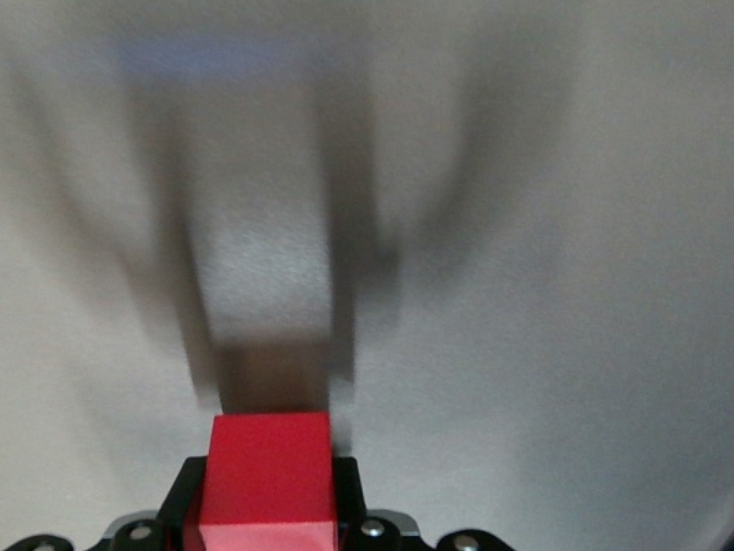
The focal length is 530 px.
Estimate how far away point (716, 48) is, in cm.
12.0
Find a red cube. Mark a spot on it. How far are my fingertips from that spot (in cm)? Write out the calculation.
Where the fingertips would meet: at (270, 484), depth ≈ 16.4 cm
Red cube: at (271, 495), depth ≈ 14.2 cm
Ahead = object depth - fingertip depth = 14.2 - 16.4 = -2.2 cm
Right of the fingertips ≈ 0.2 cm
Down from the fingertips ≈ -0.5 cm
Total distance = sqrt(ahead^2 + right^2 + down^2) = sqrt((-2.2)^2 + 0.2^2 + (-0.5)^2) = 2.3 cm
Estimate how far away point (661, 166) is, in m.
0.14
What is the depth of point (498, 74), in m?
0.12
